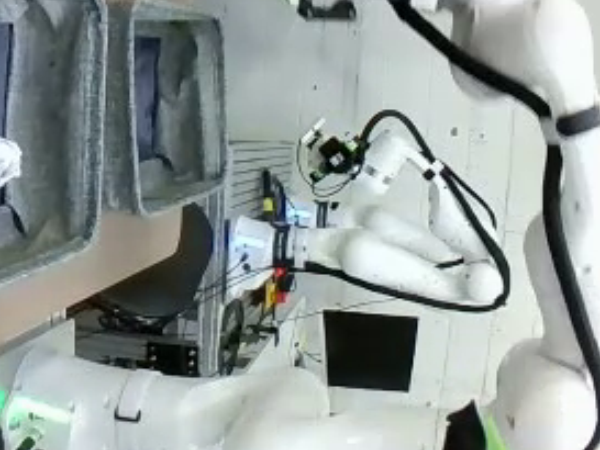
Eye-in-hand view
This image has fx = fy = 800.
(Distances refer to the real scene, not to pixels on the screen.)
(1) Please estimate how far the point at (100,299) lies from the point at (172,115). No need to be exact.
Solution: Just about 68cm.
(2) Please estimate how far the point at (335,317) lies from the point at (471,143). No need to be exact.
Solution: Just about 114cm.
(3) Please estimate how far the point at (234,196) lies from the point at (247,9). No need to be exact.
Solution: Just about 190cm.
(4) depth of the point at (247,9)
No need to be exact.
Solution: Maybe 383cm.
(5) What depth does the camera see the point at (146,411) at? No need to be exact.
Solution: 94cm, roughly.
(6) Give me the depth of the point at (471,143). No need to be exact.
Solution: About 367cm.
